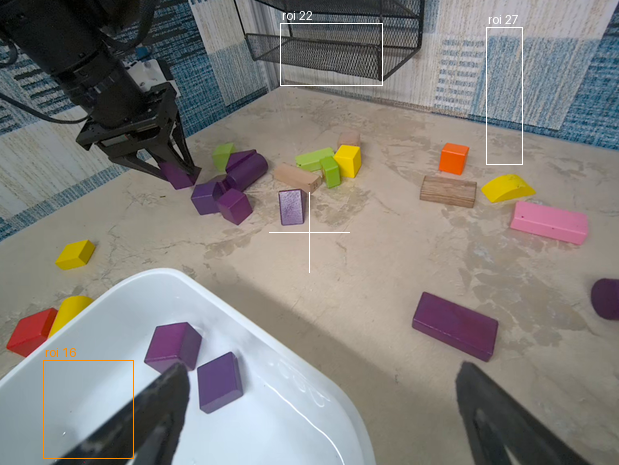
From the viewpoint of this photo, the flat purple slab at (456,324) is 21.3 cm away.
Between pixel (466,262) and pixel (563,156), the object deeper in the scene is pixel (563,156).
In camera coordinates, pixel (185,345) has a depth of 23.6 cm.
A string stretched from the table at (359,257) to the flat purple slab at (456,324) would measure 11.1 cm.
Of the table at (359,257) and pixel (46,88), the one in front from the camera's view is the table at (359,257).
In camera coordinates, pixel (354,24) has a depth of 51.6 cm.
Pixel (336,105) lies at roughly 55.4 cm from the camera.
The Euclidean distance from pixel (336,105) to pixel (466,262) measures 41.0 cm.
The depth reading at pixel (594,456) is 16.1 cm.
